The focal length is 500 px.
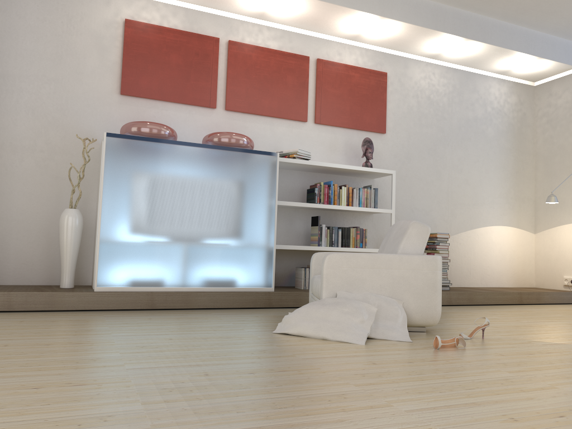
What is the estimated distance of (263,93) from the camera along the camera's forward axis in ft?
18.6

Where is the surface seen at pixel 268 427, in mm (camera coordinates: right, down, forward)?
(-55, 694, 1613)

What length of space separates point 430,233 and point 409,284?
2702 mm

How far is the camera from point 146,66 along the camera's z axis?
517cm

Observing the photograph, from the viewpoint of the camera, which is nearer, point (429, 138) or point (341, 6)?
point (341, 6)

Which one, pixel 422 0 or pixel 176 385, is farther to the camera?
pixel 422 0

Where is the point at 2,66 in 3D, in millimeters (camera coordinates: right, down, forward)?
(-2676, -1395, 4677)

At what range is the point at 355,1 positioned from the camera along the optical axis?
5.44 metres

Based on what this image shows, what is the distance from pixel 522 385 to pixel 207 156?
3340mm

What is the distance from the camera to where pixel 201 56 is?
213 inches

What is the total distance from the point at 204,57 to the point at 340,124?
1.79 meters

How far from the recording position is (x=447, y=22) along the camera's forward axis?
5943 mm

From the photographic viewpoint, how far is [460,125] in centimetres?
686

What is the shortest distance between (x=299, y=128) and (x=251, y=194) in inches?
54.5

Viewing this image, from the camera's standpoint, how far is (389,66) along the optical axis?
644 cm

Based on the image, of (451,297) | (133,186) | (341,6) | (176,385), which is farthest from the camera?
(451,297)

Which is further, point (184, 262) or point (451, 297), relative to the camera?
point (451, 297)

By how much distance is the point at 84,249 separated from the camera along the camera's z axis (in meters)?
4.88

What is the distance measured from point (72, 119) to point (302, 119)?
2.51 m

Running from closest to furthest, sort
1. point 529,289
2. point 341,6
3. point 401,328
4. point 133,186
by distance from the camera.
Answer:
1. point 401,328
2. point 133,186
3. point 341,6
4. point 529,289

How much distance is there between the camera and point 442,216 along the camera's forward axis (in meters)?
6.65

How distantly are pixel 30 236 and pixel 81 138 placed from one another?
1055 millimetres

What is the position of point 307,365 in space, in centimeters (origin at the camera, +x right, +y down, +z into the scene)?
(11, 76, 252)
